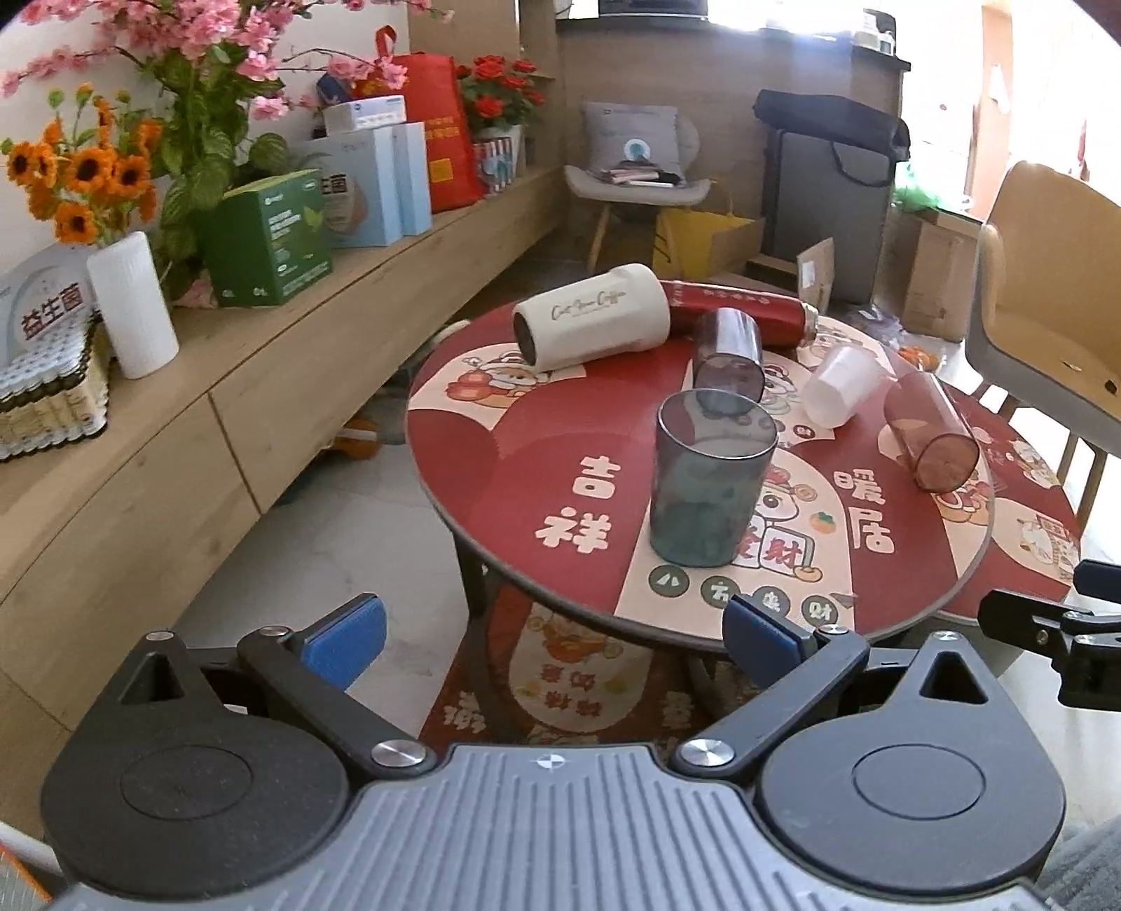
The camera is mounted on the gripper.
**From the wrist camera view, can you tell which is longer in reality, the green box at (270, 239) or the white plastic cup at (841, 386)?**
The green box

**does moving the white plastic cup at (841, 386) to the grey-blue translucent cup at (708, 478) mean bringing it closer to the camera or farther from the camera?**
Closer

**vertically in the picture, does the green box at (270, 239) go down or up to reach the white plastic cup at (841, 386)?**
Down

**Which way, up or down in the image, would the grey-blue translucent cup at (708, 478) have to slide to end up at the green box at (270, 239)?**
Up

